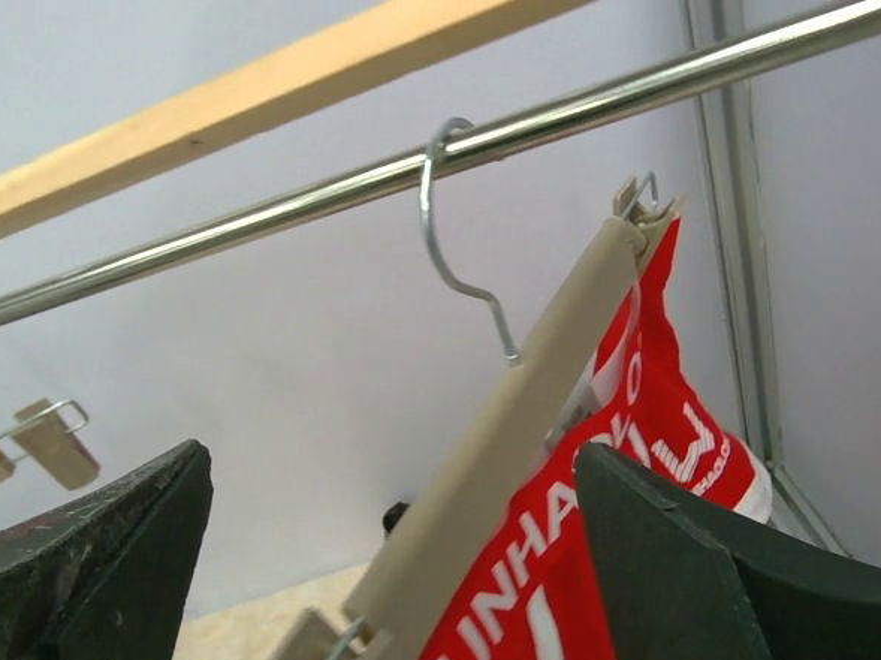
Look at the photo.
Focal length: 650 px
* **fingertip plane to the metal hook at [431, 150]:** 0.068 metres.
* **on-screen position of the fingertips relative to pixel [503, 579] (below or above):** Above.
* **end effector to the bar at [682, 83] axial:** 0.065 metres.
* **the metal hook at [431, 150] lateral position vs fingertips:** 0.008 metres to the right.
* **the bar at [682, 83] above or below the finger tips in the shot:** Above.
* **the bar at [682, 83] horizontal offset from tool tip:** 0.066 metres to the right.
